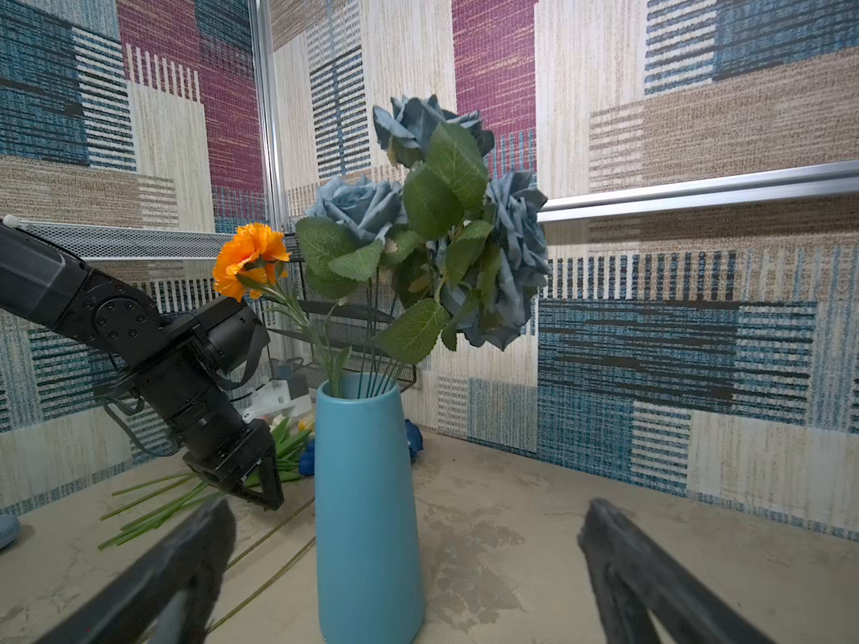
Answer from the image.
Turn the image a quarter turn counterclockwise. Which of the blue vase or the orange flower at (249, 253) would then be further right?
the blue vase
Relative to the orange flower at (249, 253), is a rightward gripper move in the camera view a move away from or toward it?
away from
